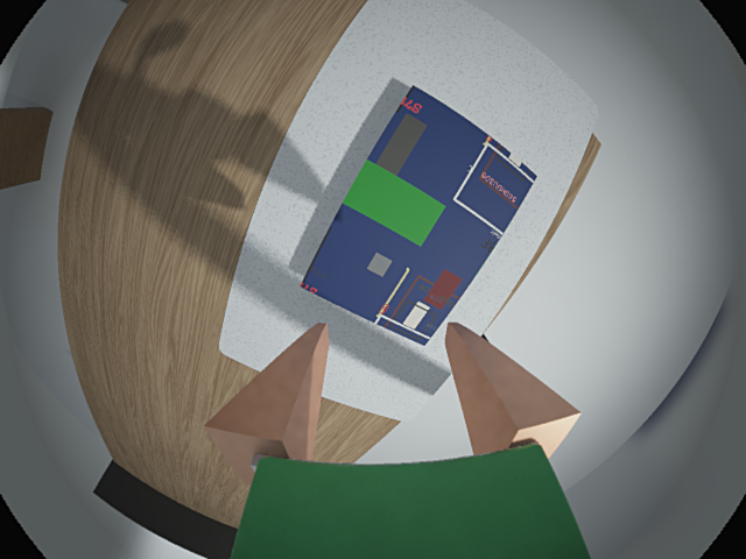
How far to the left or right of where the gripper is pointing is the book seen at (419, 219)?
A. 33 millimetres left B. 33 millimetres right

B

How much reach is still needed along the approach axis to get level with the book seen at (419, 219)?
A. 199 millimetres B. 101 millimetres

B

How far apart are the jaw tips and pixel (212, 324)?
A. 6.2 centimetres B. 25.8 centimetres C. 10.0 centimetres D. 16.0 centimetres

B

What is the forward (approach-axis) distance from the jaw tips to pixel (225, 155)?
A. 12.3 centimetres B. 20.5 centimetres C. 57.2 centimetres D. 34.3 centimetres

A

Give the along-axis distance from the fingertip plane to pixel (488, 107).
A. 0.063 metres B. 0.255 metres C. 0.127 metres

C

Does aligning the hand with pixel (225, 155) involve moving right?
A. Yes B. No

B

